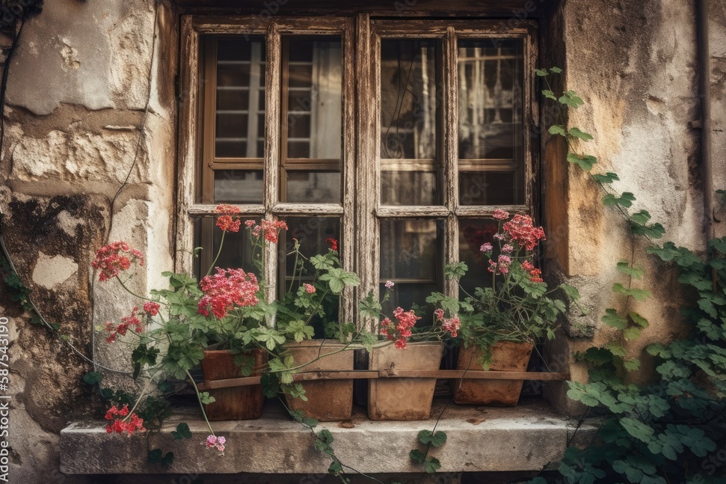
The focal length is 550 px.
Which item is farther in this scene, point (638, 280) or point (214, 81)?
point (214, 81)

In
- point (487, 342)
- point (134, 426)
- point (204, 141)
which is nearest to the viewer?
point (134, 426)

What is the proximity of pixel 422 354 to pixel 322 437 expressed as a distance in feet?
1.57

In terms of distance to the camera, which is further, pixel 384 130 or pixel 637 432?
pixel 384 130

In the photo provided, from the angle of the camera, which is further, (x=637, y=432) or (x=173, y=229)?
(x=173, y=229)

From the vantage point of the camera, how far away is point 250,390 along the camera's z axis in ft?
6.56

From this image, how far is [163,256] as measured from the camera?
7.06ft

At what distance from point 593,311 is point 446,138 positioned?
907 millimetres

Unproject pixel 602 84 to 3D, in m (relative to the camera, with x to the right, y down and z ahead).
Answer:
(0.92, -0.61, 2.12)

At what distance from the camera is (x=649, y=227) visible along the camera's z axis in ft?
6.71

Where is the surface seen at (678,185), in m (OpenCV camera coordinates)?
(1.21, -0.22, 2.09)

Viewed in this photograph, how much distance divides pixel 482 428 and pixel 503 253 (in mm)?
704

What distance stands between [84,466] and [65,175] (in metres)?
1.05

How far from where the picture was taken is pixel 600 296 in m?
2.07

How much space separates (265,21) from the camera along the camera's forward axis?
2.32 m

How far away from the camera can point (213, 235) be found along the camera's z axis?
2.36 metres

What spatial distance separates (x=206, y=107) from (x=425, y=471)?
1.76m

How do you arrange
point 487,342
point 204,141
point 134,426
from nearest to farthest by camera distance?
point 134,426 < point 487,342 < point 204,141

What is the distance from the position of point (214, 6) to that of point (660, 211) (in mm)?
1988

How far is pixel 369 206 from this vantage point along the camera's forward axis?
2.28 metres

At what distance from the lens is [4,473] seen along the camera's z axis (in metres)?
1.98

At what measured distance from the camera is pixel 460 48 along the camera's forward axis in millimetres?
2442

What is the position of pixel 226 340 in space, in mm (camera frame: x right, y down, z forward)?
(-495, 359, 1981)
